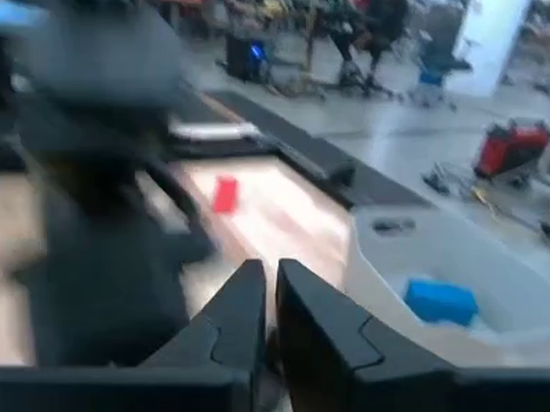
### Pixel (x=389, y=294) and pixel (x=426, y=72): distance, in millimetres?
5407 millimetres.

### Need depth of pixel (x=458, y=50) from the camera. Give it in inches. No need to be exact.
202 inches.

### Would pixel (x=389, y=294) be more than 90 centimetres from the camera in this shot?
No.

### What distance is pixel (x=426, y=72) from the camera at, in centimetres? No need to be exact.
531 centimetres.

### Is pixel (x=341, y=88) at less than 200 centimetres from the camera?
No.

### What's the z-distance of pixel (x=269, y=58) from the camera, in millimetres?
5221 millimetres.

